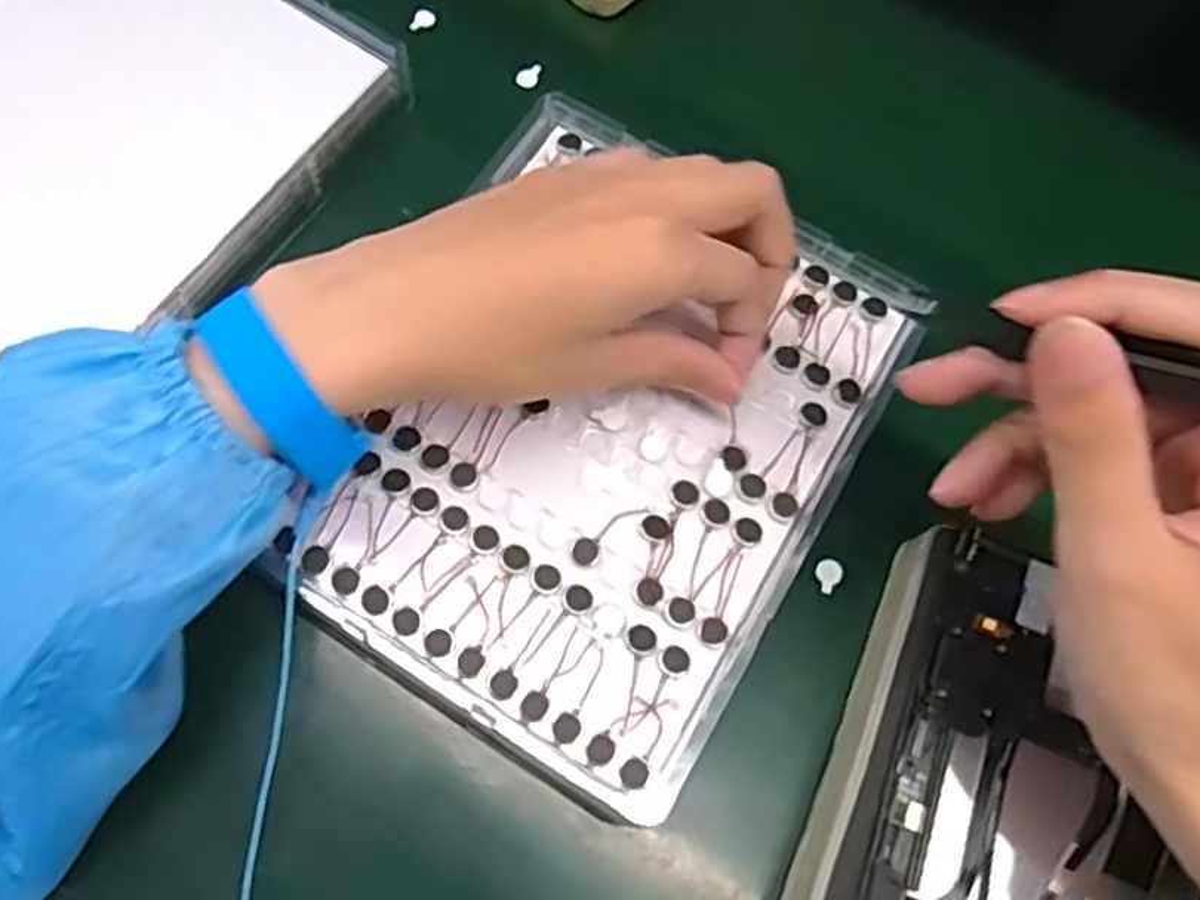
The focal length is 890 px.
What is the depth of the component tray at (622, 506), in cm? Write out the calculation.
Edges: (807, 226), (526, 763)
Physical size ≈ 21.1 cm
Size in the image = √((807 - 526)² + (763 - 226)²) = 606 px
Distance = focal length × physical size / size in the image = 890 × 21.1 / 606 = 31.0 cm
